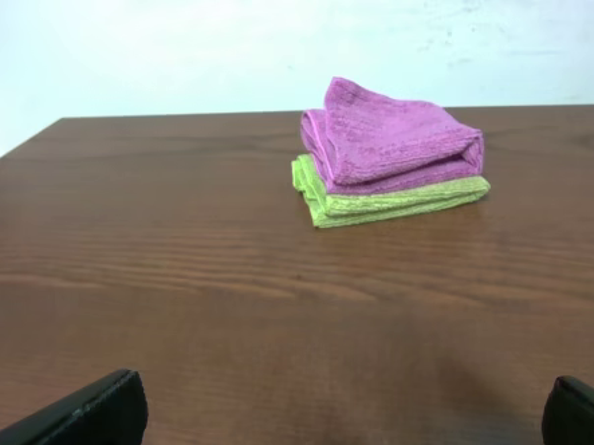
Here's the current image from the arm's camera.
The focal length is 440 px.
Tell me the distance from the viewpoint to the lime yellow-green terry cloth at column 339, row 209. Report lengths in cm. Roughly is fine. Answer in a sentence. The camera is separated from the lime yellow-green terry cloth at column 339, row 209 by 37 cm.
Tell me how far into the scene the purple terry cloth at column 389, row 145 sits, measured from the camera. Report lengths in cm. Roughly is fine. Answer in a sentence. From the viewpoint of this photo, the purple terry cloth at column 389, row 145 is 37 cm away.
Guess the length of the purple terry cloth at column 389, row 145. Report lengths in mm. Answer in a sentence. Taking its longest dimension, the purple terry cloth at column 389, row 145 measures about 159 mm.
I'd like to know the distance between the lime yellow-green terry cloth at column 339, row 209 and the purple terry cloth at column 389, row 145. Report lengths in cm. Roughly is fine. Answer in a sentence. A straight line from the lime yellow-green terry cloth at column 339, row 209 to the purple terry cloth at column 389, row 145 would be 7 cm long.
